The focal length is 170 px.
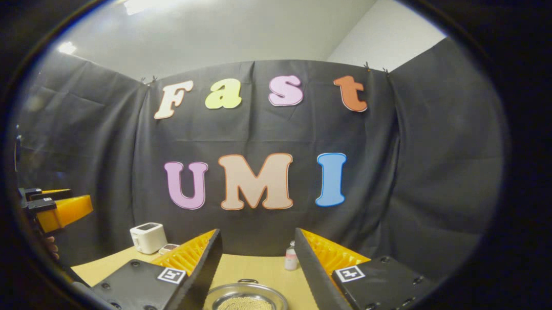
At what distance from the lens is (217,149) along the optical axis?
820 mm

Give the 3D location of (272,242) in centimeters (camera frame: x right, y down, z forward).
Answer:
(-0.7, 54.0, 77.8)

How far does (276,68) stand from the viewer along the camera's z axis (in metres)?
0.92

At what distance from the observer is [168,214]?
72.4 cm

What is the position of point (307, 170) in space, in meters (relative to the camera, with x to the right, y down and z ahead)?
(0.164, 0.090, 0.833)

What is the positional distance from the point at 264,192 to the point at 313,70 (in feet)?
2.95

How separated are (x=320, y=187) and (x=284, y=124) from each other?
0.42 meters

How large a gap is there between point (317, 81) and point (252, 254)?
48.30 inches

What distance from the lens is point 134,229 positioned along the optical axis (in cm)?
52.5

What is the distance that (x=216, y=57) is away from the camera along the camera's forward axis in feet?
6.14

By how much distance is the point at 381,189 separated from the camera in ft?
2.69

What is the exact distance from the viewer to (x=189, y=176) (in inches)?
30.56

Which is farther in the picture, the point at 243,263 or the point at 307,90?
the point at 307,90

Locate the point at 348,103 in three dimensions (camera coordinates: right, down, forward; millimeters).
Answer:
(441, -352, 880)

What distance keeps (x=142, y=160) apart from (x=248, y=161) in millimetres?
644

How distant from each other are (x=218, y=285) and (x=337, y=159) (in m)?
0.90

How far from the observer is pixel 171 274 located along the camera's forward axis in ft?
0.16

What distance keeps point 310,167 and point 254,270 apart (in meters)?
0.66

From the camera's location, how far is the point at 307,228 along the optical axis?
79.8cm
